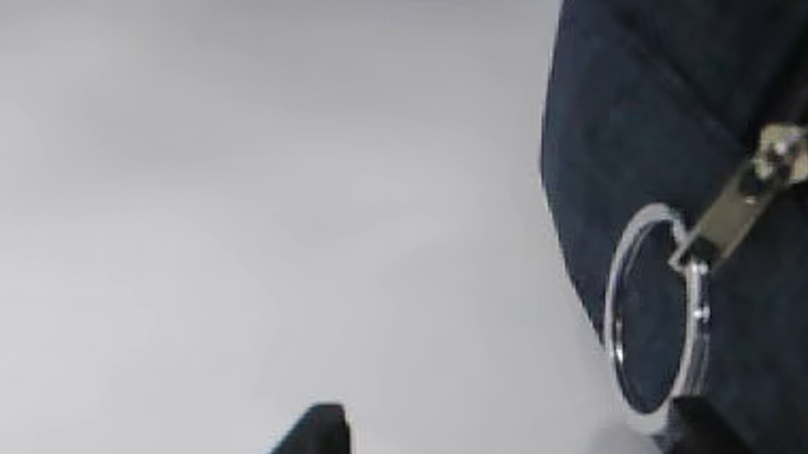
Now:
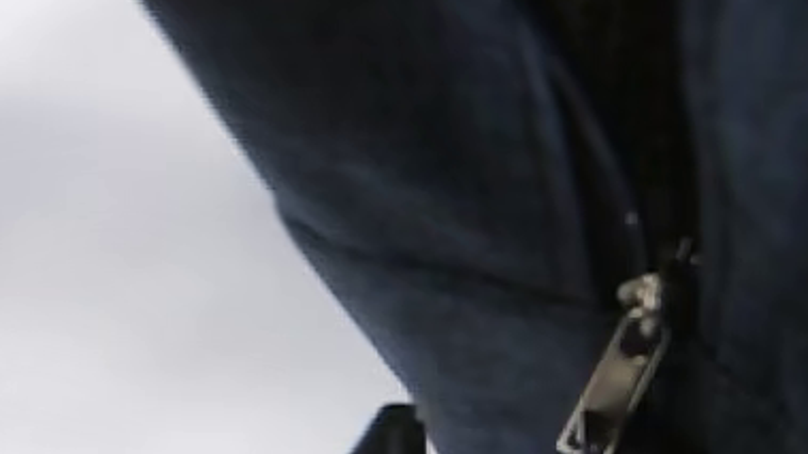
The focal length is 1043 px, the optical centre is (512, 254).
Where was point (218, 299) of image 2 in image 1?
[331, 69]
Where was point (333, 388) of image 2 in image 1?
[442, 162]
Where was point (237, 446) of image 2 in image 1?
[356, 197]
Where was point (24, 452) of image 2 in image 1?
[151, 174]
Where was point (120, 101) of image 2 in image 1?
out of view
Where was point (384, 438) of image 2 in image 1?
on the gripper
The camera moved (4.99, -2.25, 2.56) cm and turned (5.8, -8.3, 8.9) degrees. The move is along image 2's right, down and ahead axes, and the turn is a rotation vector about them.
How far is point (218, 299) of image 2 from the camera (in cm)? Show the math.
In image 1: (331, 69)
Lens distortion: small
With the camera's turn undone = (331, 69) rotated by (-5.8, 8.3, -8.9) degrees = (467, 196)
Shift in x = 467 - 218 = 249 px
Pixels from centre = 467 - 512 = -45 px
Depth = (focal length · move right - pixels from centre · move ahead) / shift = (1043 · 4.99 - (-45) · 2.56) / 249 = (5204.57 - (-115.2)) / 249 = 5319.77 / 249 = 21.4 cm
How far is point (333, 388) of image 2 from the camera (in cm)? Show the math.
In image 1: (442, 162)
Lens distortion: small
With the camera's turn undone = (442, 162) rotated by (-5.8, 8.3, -8.9) degrees = (588, 268)
Shift in x = 588 - 333 = 255 px
Pixels from centre = 588 - 512 = 76 px
Depth = (focal length · move right - pixels from centre · move ahead) / shift = (1043 · 4.99 - 76 · 2.56) / 255 = (5204.57 - 194.56) / 255 = 5010.01 / 255 = 19.6 cm
